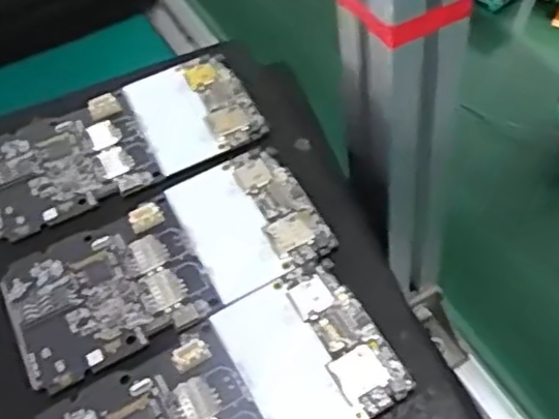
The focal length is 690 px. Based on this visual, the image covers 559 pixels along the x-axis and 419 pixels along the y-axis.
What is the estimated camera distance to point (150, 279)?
291mm

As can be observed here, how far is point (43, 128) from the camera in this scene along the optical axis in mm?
348

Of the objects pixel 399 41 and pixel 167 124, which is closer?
pixel 399 41

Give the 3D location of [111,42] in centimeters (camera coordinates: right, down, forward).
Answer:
(-16.8, -16.7, 69.8)

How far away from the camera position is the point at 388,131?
0.305 metres

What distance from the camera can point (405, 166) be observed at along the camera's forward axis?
0.326m

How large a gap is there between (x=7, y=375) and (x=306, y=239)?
5.00 inches

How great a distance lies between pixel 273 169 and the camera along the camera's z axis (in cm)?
31.8

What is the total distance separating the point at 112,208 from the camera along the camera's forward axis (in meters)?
0.318

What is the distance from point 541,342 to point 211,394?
0.338 m

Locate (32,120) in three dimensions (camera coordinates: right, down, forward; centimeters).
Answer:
(-12.3, -4.5, 35.3)

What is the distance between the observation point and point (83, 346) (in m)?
0.279

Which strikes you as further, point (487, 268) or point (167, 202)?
point (487, 268)

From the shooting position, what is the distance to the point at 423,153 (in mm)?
325

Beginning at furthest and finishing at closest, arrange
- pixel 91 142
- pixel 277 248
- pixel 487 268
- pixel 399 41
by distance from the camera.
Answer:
pixel 487 268 → pixel 91 142 → pixel 277 248 → pixel 399 41

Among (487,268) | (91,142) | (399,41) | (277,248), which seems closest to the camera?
(399,41)

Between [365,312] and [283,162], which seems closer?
[365,312]

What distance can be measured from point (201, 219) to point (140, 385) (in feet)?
0.247

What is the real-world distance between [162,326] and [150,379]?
0.022m

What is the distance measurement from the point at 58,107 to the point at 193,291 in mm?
136

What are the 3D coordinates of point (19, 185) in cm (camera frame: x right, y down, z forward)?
(-11.9, -1.1, 32.7)

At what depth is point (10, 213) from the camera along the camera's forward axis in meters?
0.319
